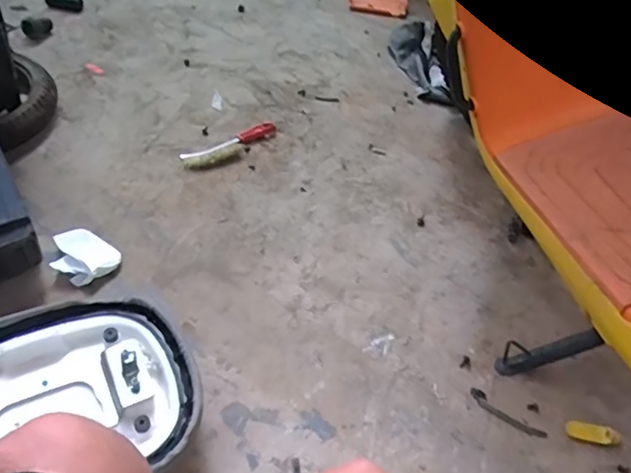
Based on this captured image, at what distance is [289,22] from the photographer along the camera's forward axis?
5.011 feet

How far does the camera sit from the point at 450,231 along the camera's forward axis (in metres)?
1.062

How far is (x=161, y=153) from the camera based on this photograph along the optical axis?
1.088 metres

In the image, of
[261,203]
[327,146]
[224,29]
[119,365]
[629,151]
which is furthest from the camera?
[224,29]

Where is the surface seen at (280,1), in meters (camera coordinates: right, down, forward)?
(-0.104, -0.696, 1.599)

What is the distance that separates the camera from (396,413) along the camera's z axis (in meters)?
0.802

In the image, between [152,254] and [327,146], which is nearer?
[152,254]

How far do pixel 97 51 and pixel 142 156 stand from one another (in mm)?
345

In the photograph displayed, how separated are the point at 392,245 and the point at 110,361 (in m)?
0.522

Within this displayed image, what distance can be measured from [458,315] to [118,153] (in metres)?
0.706

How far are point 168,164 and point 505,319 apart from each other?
680 millimetres

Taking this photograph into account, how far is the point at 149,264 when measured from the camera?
35.72 inches

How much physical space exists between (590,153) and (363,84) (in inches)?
26.06

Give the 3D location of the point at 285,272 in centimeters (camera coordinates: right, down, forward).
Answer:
(-5.1, 6.1, 94.7)

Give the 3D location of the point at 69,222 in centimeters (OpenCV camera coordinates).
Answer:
(-41.4, -2.4, 92.0)

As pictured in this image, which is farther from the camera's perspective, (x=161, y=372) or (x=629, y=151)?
(x=629, y=151)

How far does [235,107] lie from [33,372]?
72.3 centimetres

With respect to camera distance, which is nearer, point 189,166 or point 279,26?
point 189,166

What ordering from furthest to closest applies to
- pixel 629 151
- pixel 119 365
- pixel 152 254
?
pixel 152 254, pixel 629 151, pixel 119 365

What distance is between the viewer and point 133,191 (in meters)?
1.007

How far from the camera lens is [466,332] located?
91.3cm

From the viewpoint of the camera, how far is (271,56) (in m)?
1.359

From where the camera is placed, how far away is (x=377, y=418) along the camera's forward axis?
79.3 centimetres
